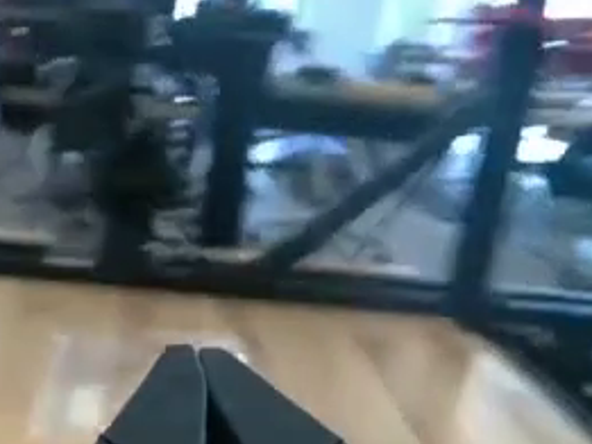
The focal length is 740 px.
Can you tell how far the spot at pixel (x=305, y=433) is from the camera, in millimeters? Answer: That's 78mm.
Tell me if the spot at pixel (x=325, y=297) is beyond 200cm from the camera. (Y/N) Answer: N.
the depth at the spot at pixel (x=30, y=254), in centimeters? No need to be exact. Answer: The depth is 75cm.
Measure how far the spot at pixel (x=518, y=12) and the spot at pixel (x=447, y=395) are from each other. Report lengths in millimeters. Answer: It's about 378mm.
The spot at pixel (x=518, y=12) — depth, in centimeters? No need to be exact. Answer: About 77cm from the camera.
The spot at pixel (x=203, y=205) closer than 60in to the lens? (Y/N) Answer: Y.
